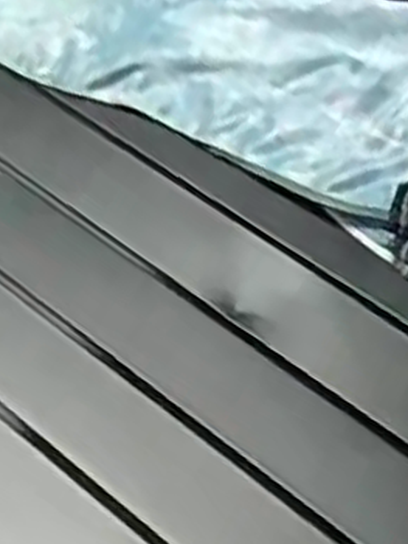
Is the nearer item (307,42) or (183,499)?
(183,499)

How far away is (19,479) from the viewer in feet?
1.665

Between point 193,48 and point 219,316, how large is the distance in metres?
0.180

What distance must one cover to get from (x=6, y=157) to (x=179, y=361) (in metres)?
0.196

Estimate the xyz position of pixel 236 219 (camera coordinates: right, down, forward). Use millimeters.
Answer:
(20, -32, 573)

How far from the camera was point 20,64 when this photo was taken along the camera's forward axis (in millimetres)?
654

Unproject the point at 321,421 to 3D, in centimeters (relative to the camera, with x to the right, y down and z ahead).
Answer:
(6.4, 8.1, 50.1)

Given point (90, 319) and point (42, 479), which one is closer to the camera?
point (42, 479)

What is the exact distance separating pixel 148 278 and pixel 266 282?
7.2cm

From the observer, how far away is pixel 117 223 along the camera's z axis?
59.1 cm

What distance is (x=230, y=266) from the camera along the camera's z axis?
560 mm

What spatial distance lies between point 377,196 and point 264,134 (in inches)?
3.35

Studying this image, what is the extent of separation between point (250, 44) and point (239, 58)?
0.013 metres

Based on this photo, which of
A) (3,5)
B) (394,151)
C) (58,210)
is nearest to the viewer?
(394,151)

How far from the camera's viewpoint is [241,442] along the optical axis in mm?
501

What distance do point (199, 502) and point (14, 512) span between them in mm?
97

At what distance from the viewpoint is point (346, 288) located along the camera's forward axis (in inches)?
21.18

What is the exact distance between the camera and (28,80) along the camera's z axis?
650 millimetres

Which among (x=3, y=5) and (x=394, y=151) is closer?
(x=394, y=151)

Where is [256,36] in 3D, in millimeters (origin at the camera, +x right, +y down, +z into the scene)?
(34, -152, 599)

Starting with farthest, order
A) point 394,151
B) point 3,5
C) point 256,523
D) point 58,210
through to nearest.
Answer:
point 3,5
point 58,210
point 394,151
point 256,523

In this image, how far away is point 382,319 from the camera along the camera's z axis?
525mm

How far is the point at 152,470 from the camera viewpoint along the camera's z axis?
49.7 cm
